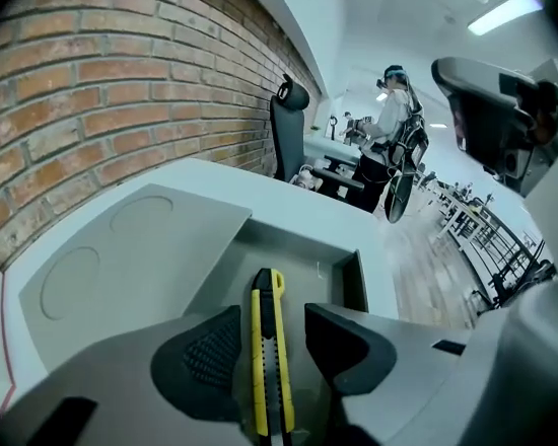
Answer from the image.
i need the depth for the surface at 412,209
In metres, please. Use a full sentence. Relative to the camera, the surface at 412,209 sits at a depth of 2.749 m.
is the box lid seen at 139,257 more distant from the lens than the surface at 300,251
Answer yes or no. No.
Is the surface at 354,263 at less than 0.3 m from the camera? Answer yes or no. Yes.
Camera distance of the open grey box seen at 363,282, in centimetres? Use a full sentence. The open grey box seen at 363,282 lies at roughly 14.1 cm from the camera.
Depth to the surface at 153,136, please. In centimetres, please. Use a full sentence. The distance from the camera to the surface at 153,136 is 30.2 cm.
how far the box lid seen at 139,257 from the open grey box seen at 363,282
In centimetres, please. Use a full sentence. The real-world distance between the box lid seen at 139,257 and the open grey box seen at 363,282 is approximately 21.1 cm.
